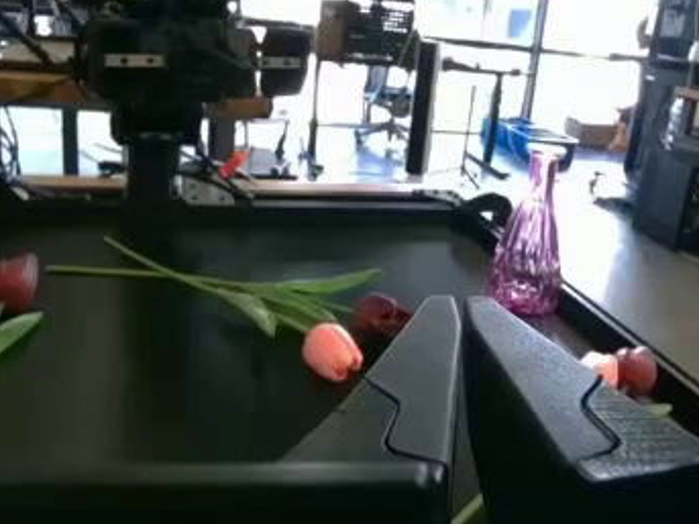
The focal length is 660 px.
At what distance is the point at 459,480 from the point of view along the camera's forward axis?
37.0cm

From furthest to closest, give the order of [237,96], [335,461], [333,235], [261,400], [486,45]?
[486,45], [333,235], [237,96], [261,400], [335,461]

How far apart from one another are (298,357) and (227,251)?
223 millimetres

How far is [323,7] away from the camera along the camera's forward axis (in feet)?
13.54

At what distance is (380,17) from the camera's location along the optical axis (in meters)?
4.12

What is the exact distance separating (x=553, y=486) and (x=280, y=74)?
22.93 inches

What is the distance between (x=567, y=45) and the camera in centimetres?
507.7

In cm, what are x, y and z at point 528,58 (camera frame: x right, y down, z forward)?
(143.5, -163.0, 508.7)

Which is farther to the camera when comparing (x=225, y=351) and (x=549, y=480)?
(x=225, y=351)

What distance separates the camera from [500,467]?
82 mm

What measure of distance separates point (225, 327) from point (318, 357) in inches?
3.92

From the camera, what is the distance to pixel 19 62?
1.74 m

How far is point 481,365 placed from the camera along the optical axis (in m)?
0.09

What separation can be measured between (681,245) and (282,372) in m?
3.41

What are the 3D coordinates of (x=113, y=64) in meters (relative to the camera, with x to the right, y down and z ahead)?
(-0.183, -0.154, 0.522)

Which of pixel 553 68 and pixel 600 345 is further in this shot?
pixel 553 68

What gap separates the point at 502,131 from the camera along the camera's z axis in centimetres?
505.7

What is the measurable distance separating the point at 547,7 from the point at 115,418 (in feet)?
17.46

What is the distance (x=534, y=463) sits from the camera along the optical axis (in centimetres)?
6.8

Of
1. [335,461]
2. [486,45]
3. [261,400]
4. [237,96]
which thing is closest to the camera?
[335,461]

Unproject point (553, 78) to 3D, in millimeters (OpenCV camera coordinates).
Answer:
(1645, -1479, 5124)

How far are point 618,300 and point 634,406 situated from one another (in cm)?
293.3

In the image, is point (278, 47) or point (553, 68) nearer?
point (278, 47)
